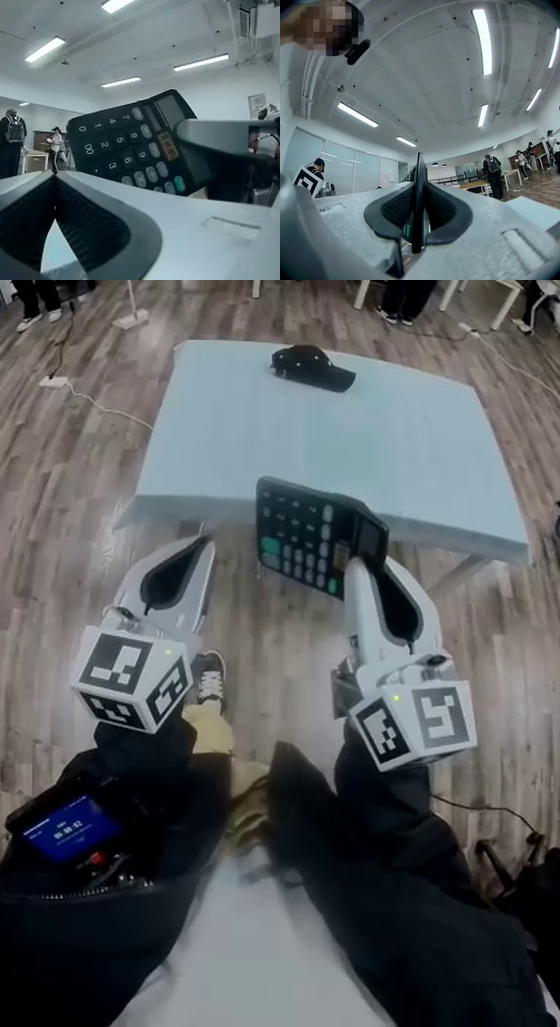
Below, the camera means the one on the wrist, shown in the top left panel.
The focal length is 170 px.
Prompt: Let me know the depth of point (153,68).
[A] 5.08 m [B] 9.70 m
Response: A

Prompt: Let me know the depth of point (95,12).
[A] 2.57 m [B] 1.37 m [C] 4.81 m [D] 0.73 m
Response: A

Prompt: Let me know the depth of point (64,25).
[A] 5.82 m [B] 2.71 m [C] 12.47 m [D] 1.27 m
Response: B

Prompt: Let me know the depth of point (209,109).
[A] 2.28 m [B] 1.50 m [C] 3.46 m [D] 5.24 m
Response: D

Prompt: Let me know the depth of point (153,41).
[A] 1.92 m [B] 3.70 m [C] 7.16 m [D] 13.83 m
Response: B

